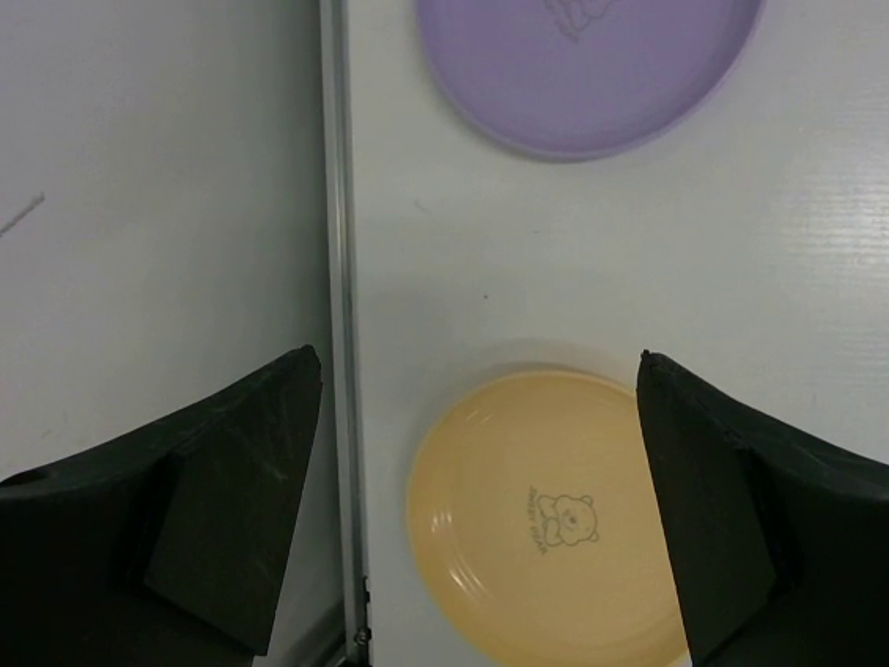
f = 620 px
To centre the lavender plate @ x=578, y=30 in the photo, should the lavender plate @ x=578, y=30 be slid left or right, as seen from the camera?
=> left
To slide the lavender plate @ x=578, y=30 toward the centre of the photo, which side of it should I push, left or right?
=> right
